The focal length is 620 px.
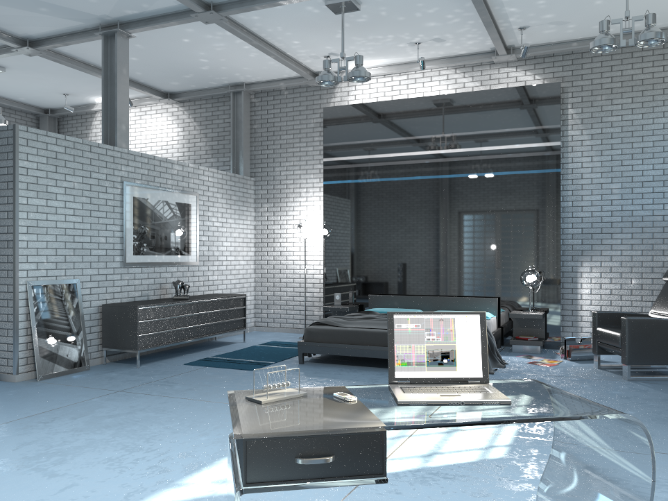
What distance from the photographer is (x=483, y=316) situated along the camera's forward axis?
2359 millimetres

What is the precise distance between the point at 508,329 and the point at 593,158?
8.20 ft

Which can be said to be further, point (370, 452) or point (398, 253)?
point (398, 253)

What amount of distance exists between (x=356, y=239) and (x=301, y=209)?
43.8 inches

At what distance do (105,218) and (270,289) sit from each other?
137 inches

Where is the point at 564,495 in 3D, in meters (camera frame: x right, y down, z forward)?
(0.89, 0.94, 2.37)

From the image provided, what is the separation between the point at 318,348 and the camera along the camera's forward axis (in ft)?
22.4

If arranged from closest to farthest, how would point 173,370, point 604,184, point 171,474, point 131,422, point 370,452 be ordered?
1. point 370,452
2. point 171,474
3. point 131,422
4. point 173,370
5. point 604,184

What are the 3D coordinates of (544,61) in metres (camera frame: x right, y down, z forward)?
(2.82, -2.54, 8.31)

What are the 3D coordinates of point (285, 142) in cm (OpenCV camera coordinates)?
(-78, -172, 985)

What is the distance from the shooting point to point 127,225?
732 centimetres

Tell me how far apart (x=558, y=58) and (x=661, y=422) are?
5.35 metres

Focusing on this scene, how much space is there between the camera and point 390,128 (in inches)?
354

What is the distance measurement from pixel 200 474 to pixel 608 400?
3.58m

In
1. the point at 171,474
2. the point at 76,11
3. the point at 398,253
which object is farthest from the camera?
the point at 398,253

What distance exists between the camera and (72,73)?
936 cm

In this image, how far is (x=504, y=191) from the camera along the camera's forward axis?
8.35 metres

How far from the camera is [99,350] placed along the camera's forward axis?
6.92 m

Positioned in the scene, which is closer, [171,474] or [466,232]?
[171,474]

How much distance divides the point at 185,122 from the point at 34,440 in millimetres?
7463

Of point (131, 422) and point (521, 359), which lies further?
point (521, 359)

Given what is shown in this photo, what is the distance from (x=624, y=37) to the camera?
25.4 feet

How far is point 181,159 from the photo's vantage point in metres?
10.7
